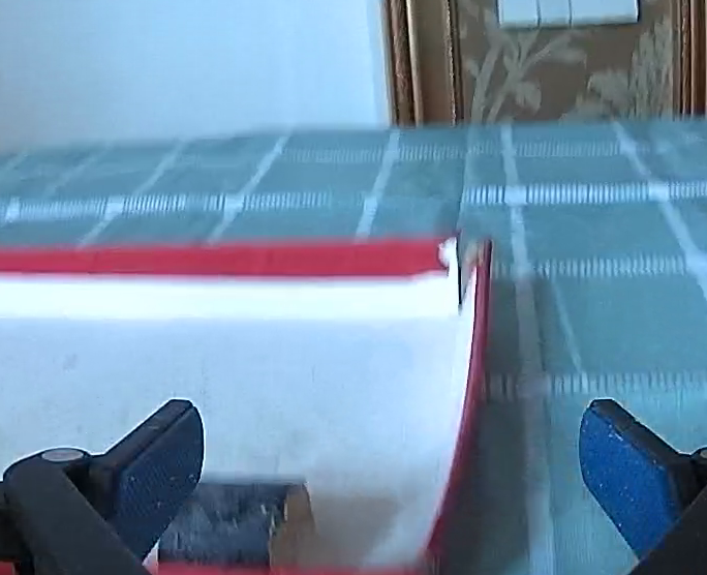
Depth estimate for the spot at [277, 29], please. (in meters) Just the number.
0.872

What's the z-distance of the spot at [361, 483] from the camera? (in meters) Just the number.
0.242

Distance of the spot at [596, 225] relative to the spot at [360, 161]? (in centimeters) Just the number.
20.1

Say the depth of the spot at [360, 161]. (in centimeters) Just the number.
55.5

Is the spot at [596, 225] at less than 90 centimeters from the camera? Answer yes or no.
Yes

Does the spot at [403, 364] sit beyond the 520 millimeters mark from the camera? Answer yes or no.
No

